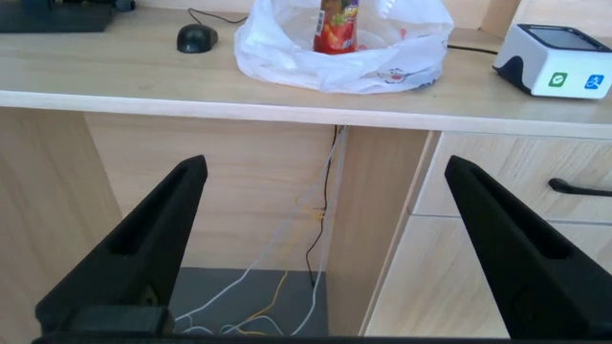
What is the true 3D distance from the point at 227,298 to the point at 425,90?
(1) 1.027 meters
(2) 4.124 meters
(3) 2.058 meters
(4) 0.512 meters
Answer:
1
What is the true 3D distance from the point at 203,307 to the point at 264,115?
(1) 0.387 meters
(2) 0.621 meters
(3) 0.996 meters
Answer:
3
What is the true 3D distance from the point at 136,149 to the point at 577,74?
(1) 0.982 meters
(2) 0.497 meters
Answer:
1
